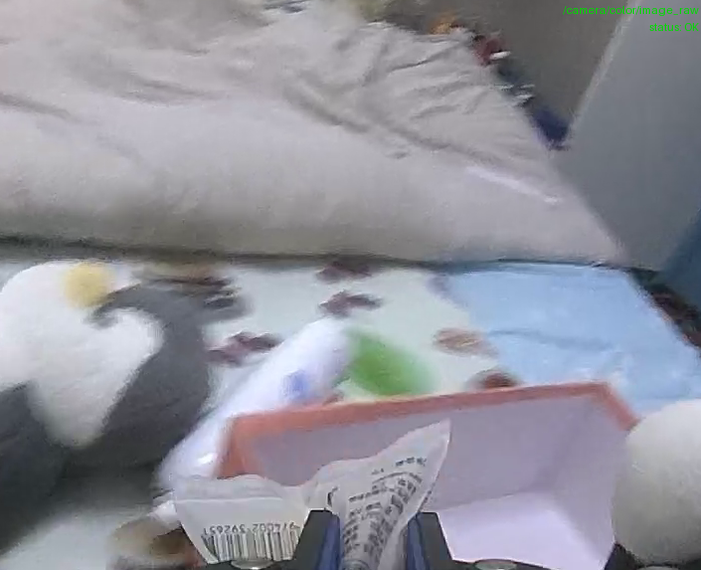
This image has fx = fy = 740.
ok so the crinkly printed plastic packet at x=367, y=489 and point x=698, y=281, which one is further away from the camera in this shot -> Point x=698, y=281
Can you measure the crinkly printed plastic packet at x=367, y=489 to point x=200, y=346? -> 35.3 cm
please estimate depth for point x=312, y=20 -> 125.3 cm
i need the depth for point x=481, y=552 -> 52.0 cm
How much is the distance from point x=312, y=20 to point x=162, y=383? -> 96.7 cm
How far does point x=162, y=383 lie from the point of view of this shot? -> 44.2 cm
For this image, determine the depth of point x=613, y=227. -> 230.0 cm
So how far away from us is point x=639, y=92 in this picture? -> 197.8 cm
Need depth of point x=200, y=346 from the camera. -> 48.5 cm
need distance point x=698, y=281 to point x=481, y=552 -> 221.8 cm
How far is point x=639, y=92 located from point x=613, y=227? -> 49.1 cm
